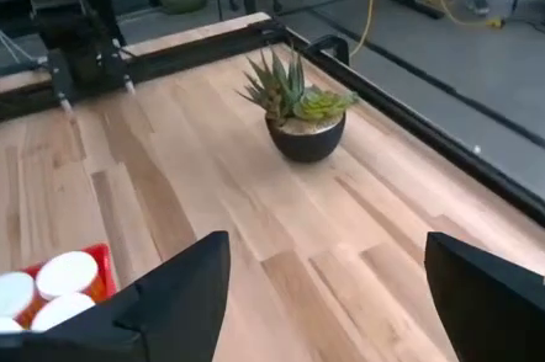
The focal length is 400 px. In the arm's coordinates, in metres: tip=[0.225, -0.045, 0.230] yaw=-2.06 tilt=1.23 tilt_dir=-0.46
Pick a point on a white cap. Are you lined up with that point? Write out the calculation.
White cap: at (1, 298)
Going straight down, the gripper lands: below the picture
Offset right in the picture ~ -0.259 m
Offset up in the picture ~ 0.103 m
Picture right, in the arm's axes = (cos(yaw), sin(yaw)) = (cos(-2.06), sin(-2.06)) = (-0.470, -0.883)
Picture up, in the arm's axes = (-sin(yaw), cos(yaw)) = (0.883, -0.470)
Move = offset right * picture right + offset up * picture up = -0.259 * (-0.470, -0.883) + 0.103 * (0.883, -0.470) = (0.213, 0.180) m
New position = tip + move = (0.225, -0.045) + (0.213, 0.180) = (0.438, 0.135) m
Distance to move = sqrt(0.213**2 + 0.180**2) = 0.279 m
Lined up (within 0.02 m)? 0.279 >= 0.02, so no
